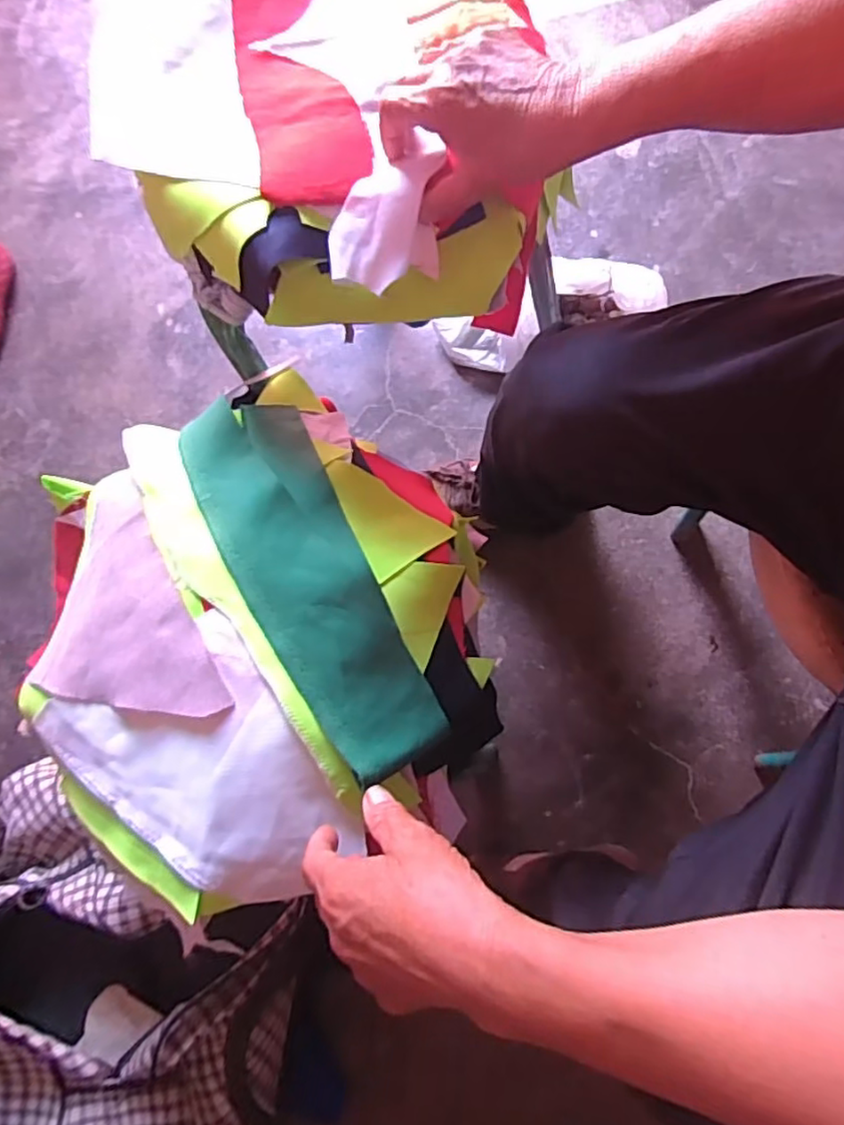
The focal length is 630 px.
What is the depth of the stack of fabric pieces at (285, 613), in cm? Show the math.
Edges: (137, 427), (416, 810)
True span ≈ 35.9 cm
Span in pixels = √((416 - 137)² + (810 - 427)²) = 474 px
Depth = focal length × true span / span in pixels = 630 × 35.9 / 474 = 47.7 cm
